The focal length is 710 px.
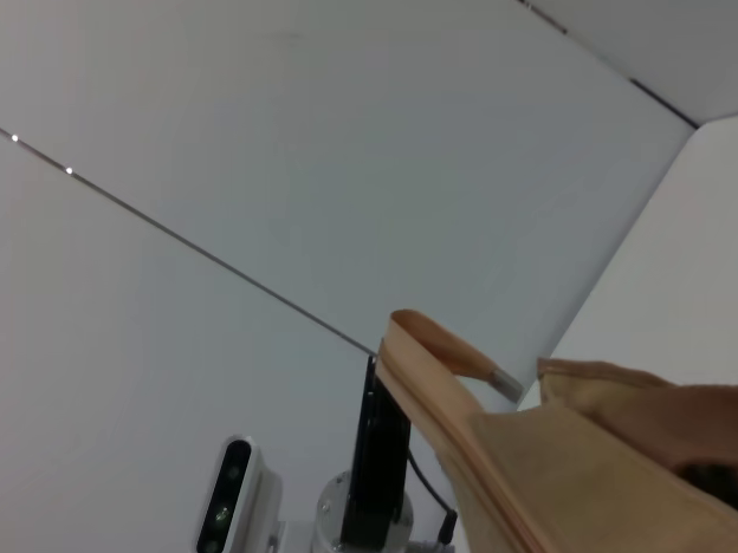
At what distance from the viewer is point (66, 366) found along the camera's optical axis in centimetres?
77.6

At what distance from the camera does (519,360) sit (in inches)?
32.57

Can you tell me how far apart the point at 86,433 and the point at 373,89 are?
1.590ft

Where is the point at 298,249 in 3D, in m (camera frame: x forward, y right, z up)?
(0.789, -0.078, 0.029)

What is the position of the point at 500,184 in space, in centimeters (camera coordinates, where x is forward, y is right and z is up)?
(79.6, 14.7, 10.2)

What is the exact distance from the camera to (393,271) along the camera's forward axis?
0.80 metres

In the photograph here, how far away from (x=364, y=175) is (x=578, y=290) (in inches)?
10.90

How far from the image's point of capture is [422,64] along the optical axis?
77.4 cm

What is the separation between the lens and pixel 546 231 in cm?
80.6

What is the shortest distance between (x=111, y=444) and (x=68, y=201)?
0.876ft

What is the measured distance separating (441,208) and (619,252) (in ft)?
0.67

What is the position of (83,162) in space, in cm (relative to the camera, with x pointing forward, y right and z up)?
(75.9, -29.9, 12.0)

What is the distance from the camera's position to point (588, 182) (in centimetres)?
80.1

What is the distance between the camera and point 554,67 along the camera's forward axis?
783 mm

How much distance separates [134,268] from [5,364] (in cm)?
16.8

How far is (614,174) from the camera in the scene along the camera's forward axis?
2.630ft

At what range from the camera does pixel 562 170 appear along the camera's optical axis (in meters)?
0.80

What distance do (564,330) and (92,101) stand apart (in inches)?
22.48
